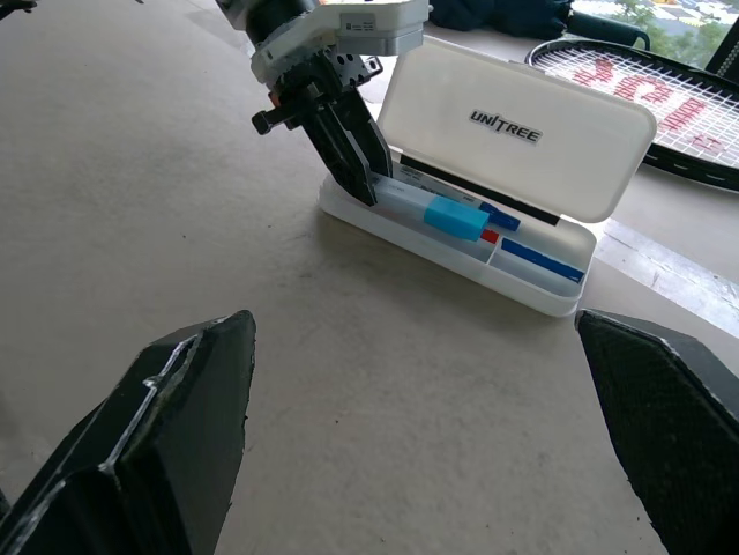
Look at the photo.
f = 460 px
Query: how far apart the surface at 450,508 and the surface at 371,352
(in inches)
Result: Estimated: 3.4 inches.
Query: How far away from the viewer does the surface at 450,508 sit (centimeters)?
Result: Depth: 19.7 centimeters.
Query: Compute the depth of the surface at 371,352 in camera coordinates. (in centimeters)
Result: It's roughly 24.8 centimeters from the lens.
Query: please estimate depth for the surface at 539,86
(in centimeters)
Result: I'd estimate 32.0 centimeters.
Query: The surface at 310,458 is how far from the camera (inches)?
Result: 8.1 inches, roughly.
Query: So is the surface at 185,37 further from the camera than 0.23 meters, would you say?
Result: yes
